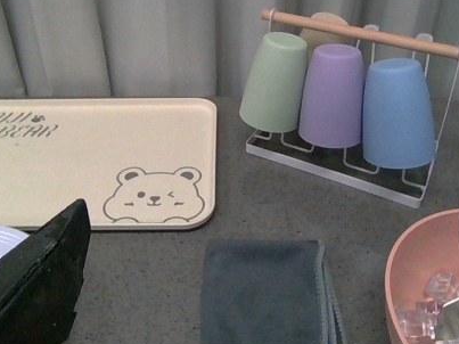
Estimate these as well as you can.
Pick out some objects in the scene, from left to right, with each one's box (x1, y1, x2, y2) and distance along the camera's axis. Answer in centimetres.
1. green cup: [239, 32, 308, 133]; 53.9 cm
2. purple cup: [298, 44, 364, 148]; 51.5 cm
3. blue cup: [362, 58, 436, 170]; 47.9 cm
4. clear ice cube: [396, 309, 436, 339]; 35.2 cm

